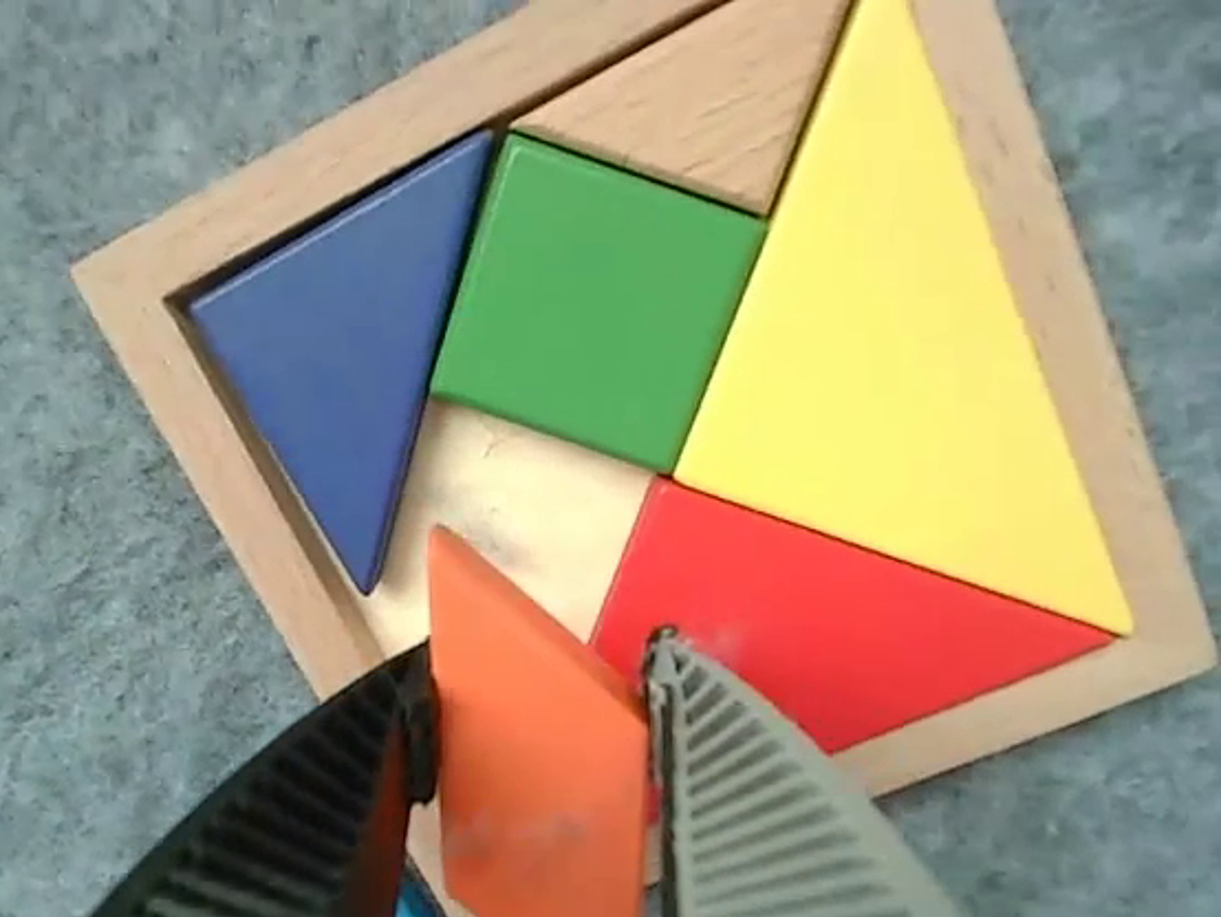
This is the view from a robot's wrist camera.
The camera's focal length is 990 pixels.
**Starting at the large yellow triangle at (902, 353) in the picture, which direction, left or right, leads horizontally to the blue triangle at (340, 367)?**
left

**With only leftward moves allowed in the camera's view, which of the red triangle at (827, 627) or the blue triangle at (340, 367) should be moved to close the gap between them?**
the red triangle

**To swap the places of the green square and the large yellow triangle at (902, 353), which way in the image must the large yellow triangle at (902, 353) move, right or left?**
left

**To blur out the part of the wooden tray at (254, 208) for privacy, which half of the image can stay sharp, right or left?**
right

